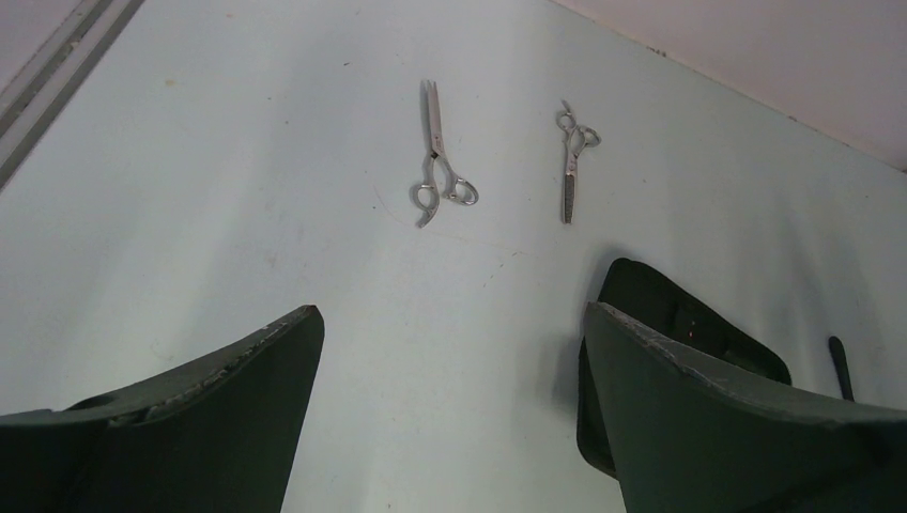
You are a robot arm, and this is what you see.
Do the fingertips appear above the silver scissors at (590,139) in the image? no
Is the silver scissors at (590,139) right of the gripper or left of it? right
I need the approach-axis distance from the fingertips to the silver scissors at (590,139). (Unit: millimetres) 358
